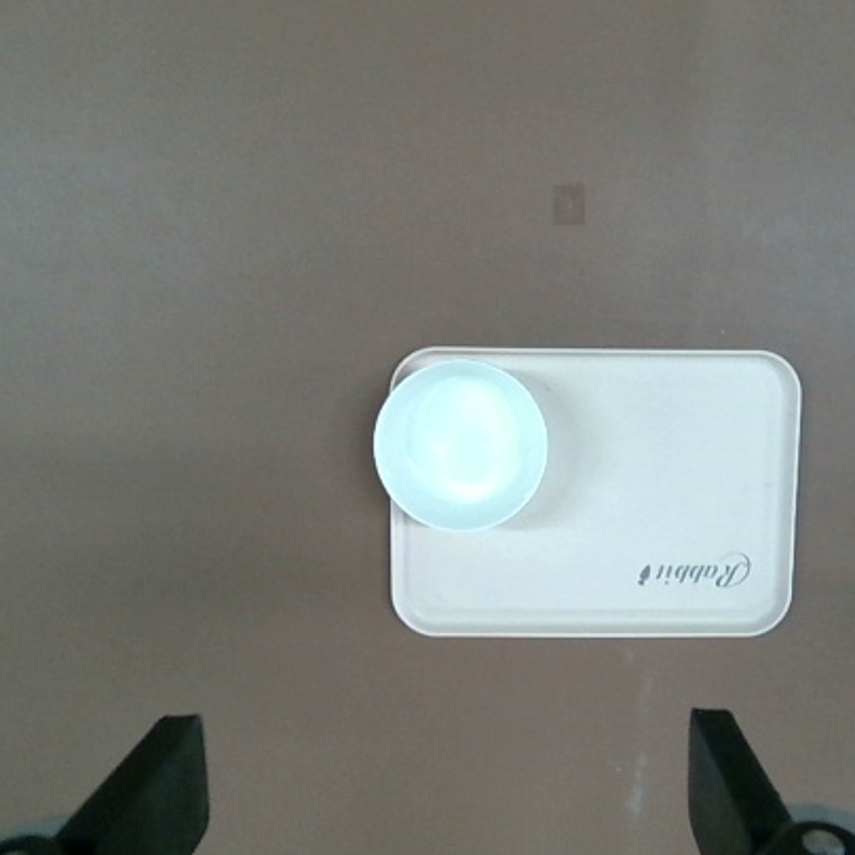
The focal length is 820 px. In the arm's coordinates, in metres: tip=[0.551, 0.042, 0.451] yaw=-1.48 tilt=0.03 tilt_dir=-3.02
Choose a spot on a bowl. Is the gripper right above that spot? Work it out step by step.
Bowl: pixel (461, 431)
Where the gripper would land: (488, 434)
Offset right in the picture ~ -0.020 m
Offset up in the picture ~ 0.002 m
Picture right, in the arm's axes = (cos(yaw), sin(yaw)) = (cos(-1.48), sin(-1.48)) = (0.091, -0.996)
Picture up, in the arm's axes = (-sin(yaw), cos(yaw)) = (0.996, 0.091)
Move = offset right * picture right + offset up * picture up = -0.020 * (0.091, -0.996) + 0.002 * (0.996, 0.091) = (0.000, 0.020) m
Goal = tip + move = (0.551, 0.042) + (0.000, 0.020) = (0.551, 0.062) m
Length of the move = sqrt(0.000**2 + 0.020**2) = 0.02000 m
Lined up (within 0.02 m)? 0.02000 >= 0.02, so no
